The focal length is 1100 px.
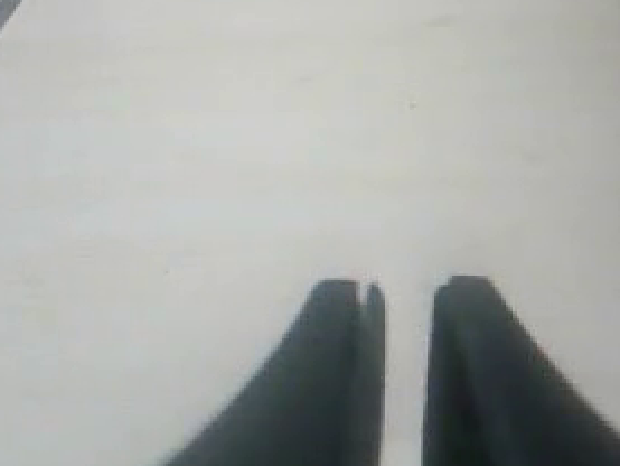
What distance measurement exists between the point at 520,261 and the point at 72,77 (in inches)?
11.15

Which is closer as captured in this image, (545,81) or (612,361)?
(612,361)

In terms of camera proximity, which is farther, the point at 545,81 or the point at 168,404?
the point at 545,81

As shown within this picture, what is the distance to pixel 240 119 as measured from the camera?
1.719 feet

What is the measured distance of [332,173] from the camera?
47.6cm

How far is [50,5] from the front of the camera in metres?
0.661

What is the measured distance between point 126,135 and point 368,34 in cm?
13.7

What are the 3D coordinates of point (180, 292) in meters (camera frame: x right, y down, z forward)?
(-0.049, 0.022, 0.433)

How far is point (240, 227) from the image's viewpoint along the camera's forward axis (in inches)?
18.08

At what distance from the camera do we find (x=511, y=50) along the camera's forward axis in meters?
0.534

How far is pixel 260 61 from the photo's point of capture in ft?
1.859

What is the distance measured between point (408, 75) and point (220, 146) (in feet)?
0.323

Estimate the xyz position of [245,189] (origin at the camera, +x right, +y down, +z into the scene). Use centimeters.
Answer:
(-2.8, -1.9, 47.9)

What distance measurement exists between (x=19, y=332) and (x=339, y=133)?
16.1 cm

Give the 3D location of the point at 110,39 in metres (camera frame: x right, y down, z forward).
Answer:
(-0.110, -0.107, 0.614)

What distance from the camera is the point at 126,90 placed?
1.856 ft

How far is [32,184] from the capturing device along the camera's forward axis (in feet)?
1.674

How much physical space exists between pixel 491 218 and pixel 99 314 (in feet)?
0.506

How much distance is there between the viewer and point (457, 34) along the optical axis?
55.5 cm

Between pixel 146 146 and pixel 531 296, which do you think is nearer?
pixel 531 296

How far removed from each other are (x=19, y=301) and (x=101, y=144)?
4.13 inches
